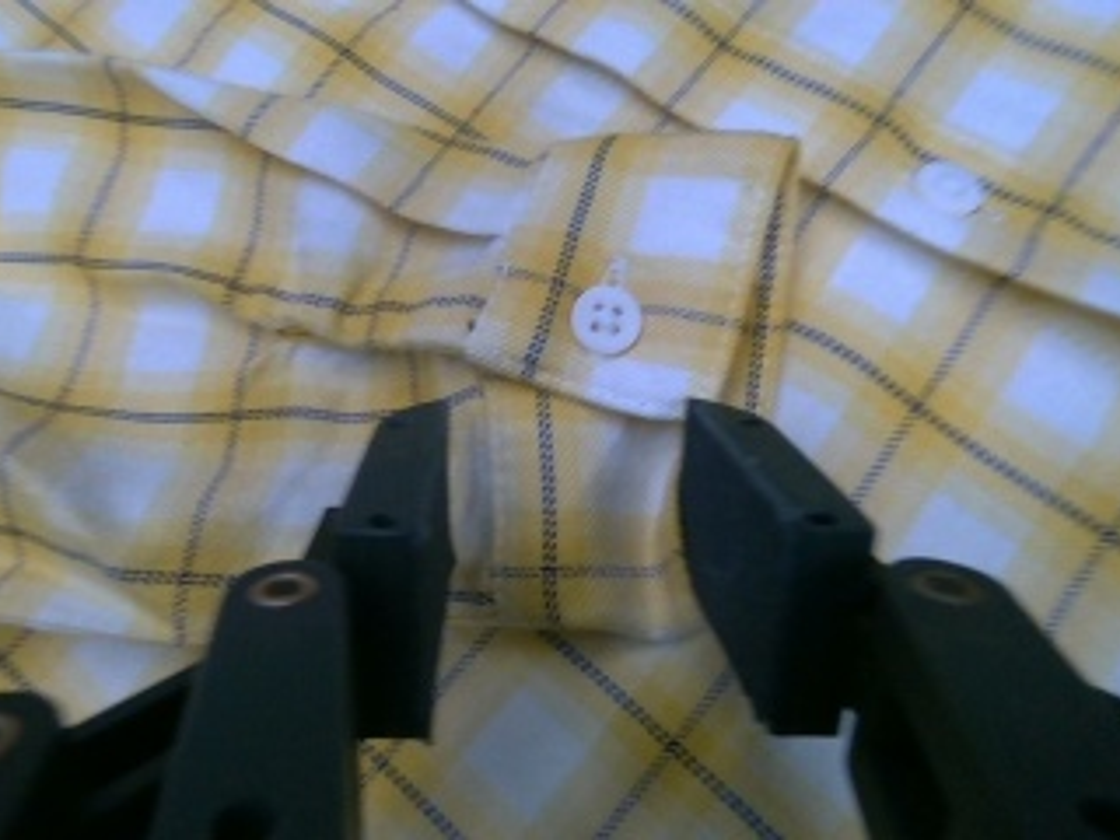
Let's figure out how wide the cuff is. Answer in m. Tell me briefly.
Roughly 0.040 meters.

